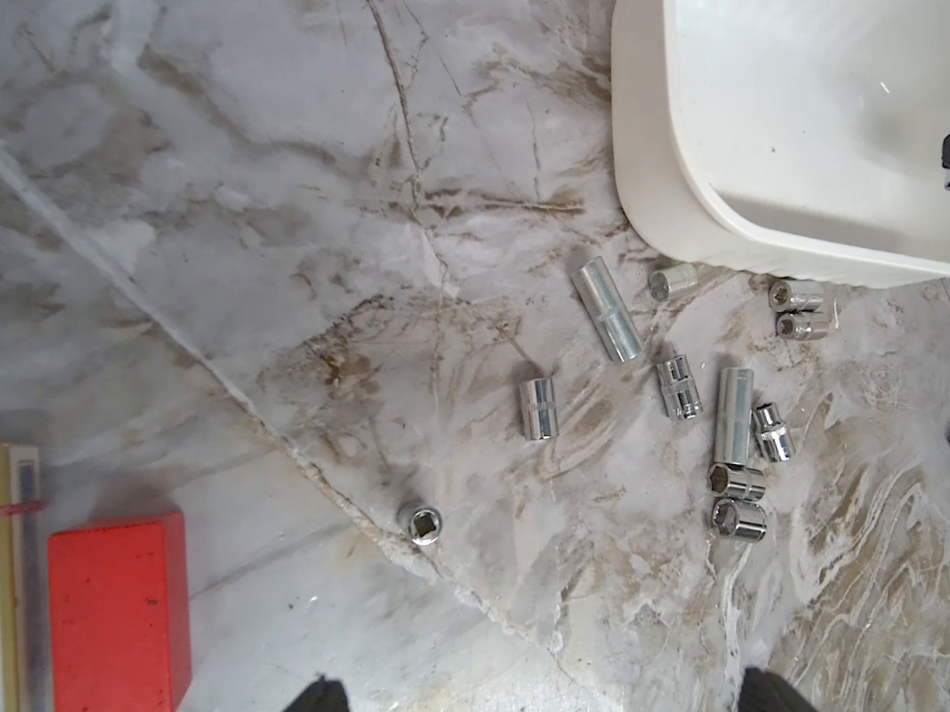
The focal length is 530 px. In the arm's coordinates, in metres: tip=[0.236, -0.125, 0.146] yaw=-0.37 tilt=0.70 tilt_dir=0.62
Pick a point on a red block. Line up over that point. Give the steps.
Red block: at (116, 624)
Spot straight below the gripper: (409, 568)
Gap right in the picture ≈ -0.090 m
Gap up in the picture ≈ -0.004 m
Picture right, in the arm's axes = (cos(yaw), sin(yaw)) = (cos(-0.37), sin(-0.37)) = (0.932, -0.362)
Picture up, in the arm's axes = (-sin(yaw), cos(yaw)) = (0.362, 0.932)
Move = gap right × picture right + gap up × picture up = -0.090 × (0.932, -0.362) + (-0.004) × (0.362, 0.932) = (-0.085, 0.029) m
Target = tip + move = (0.236, -0.125) + (-0.085, 0.029) = (0.151, -0.096) m
Distance to move = √((-0.085)² + 0.029²) = 0.090 m
Lined up before moving (within 0.02 m)? 0.090 ≥ 0.02, so no
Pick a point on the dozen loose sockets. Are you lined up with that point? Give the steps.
Dozen loose sockets: at (730, 418)
Spot straight below the gripper: (409, 568)
Gap right in the picture ≈ 0.160 m
Gap up in the picture ≈ 0.060 m
Picture right, in the arm's axes = (cos(yaw), sin(yaw)) = (cos(-0.37), sin(-0.37)) = (0.932, -0.362)
Picture up, in the arm's axes = (-sin(yaw), cos(yaw)) = (0.362, 0.932)
Move = gap right × picture right + gap up × picture up = 0.160 × (0.932, -0.362) + 0.060 × (0.362, 0.932) = (0.171, -0.002) m
Target = tip + move = (0.236, -0.125) + (0.171, -0.002) = (0.407, -0.127) m
Distance to move = √(0.171² + (-0.002)²) = 0.171 m
Lined up (within 0.02 m)? 0.171 ≥ 0.02, so no
